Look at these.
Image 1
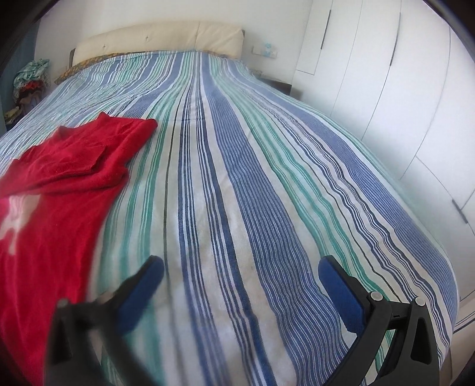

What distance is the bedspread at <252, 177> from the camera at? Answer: 228 millimetres.
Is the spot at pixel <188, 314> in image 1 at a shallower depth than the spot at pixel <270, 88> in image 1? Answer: Yes.
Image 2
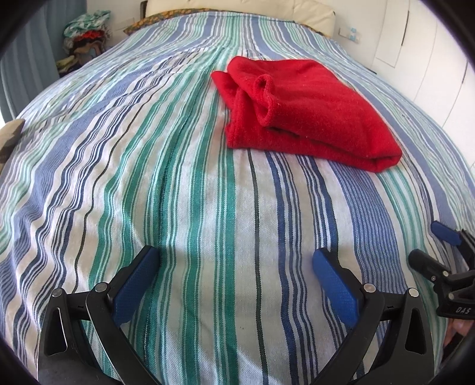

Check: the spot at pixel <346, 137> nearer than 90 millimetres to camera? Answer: No.
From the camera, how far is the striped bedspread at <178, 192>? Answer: 114 millimetres.
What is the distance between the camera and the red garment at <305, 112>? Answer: 126 millimetres.
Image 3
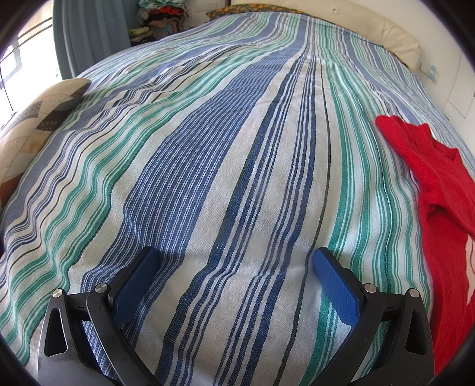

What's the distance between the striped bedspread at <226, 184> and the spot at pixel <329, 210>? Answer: 66 millimetres.
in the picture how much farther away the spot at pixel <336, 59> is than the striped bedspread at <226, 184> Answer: 406 millimetres.
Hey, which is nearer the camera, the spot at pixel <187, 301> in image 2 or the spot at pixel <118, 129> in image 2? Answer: The spot at pixel <187, 301> in image 2.
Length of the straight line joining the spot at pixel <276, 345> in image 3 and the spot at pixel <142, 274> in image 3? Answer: 72 millimetres.
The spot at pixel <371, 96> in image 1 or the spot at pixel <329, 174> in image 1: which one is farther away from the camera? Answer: The spot at pixel <371, 96> in image 1.
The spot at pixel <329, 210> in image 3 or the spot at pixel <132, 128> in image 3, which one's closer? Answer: The spot at pixel <329, 210> in image 3.
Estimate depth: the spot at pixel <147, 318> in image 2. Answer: 70 millimetres.
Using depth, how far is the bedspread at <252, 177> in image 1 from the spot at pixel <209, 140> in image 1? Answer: 108 millimetres.
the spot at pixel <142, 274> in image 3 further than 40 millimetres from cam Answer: Yes.
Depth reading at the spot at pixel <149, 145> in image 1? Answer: 251 millimetres.
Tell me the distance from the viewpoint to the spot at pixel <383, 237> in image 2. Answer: 105 millimetres.
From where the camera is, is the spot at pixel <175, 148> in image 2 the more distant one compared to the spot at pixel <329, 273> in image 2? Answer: Yes.
